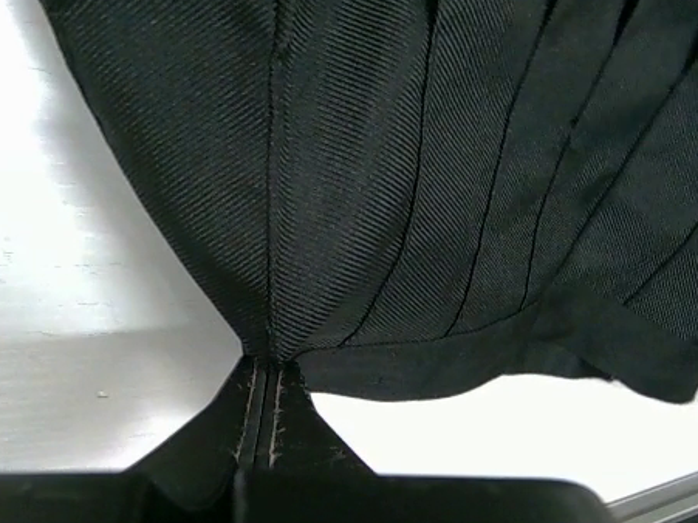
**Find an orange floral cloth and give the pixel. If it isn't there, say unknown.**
unknown

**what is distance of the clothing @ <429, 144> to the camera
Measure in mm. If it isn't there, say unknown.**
Approximately 193 mm.

